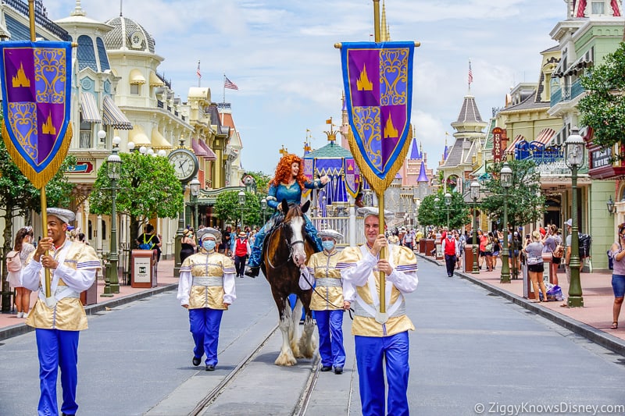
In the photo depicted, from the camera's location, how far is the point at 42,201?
8758 millimetres

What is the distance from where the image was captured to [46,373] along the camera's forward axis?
816cm

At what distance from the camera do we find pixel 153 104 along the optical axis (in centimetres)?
6425

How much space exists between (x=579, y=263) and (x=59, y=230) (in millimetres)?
15935

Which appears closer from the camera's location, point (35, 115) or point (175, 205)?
point (35, 115)

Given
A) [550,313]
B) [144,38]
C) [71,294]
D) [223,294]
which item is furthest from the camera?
[144,38]

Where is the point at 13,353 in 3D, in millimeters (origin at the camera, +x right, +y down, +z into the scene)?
(-4392, 2147, 14562)

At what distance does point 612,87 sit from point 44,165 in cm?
1456

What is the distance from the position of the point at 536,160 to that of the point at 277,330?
3274 cm

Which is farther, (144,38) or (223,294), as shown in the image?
(144,38)

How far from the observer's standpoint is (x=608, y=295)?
2631cm

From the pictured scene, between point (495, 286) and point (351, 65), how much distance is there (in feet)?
76.2

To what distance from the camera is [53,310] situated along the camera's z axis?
838 centimetres

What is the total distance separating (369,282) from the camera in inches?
301

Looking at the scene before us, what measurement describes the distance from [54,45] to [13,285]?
32.6 ft

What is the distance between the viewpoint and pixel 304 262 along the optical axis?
467 inches

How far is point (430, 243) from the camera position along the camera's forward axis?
71.9 meters

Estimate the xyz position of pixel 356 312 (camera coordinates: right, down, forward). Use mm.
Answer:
(343, 814, 7707)

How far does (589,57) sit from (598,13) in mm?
7569

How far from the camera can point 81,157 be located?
120ft

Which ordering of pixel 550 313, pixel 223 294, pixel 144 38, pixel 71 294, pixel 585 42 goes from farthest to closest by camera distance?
1. pixel 144 38
2. pixel 585 42
3. pixel 550 313
4. pixel 223 294
5. pixel 71 294

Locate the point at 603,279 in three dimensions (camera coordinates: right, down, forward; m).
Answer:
(10.26, 2.53, 34.94)

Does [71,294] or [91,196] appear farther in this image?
[91,196]
